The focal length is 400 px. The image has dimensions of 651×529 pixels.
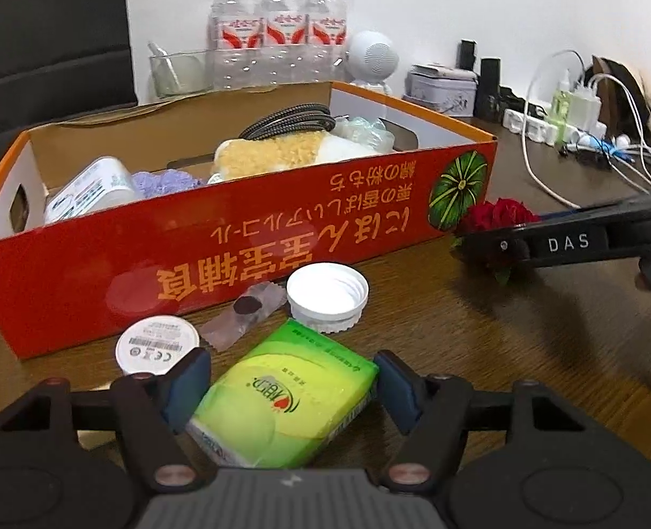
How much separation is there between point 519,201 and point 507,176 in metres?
0.066

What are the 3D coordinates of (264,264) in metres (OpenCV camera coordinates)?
(-0.031, 0.000, 0.205)

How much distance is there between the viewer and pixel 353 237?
8.97 inches

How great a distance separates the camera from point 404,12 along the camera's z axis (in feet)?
1.845

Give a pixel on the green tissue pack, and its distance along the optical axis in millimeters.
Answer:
(285,410), 127 millimeters

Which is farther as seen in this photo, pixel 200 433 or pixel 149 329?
pixel 149 329

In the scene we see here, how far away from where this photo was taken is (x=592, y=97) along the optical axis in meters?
0.553

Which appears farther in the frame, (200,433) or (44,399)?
(200,433)

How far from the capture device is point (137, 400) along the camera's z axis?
0.082 m

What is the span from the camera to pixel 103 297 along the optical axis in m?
0.165

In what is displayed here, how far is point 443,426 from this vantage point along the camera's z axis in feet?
0.254

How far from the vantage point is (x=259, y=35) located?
0.450 m

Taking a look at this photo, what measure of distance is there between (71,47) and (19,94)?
76mm

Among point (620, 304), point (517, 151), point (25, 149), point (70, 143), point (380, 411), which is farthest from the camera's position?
point (517, 151)

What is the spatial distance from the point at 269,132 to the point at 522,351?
216mm

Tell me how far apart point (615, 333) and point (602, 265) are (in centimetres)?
8.6

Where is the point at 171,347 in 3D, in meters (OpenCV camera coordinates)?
(-0.068, 0.038, 0.168)

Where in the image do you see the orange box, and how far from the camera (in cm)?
(210,244), 18.0 cm

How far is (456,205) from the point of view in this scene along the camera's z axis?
0.863ft
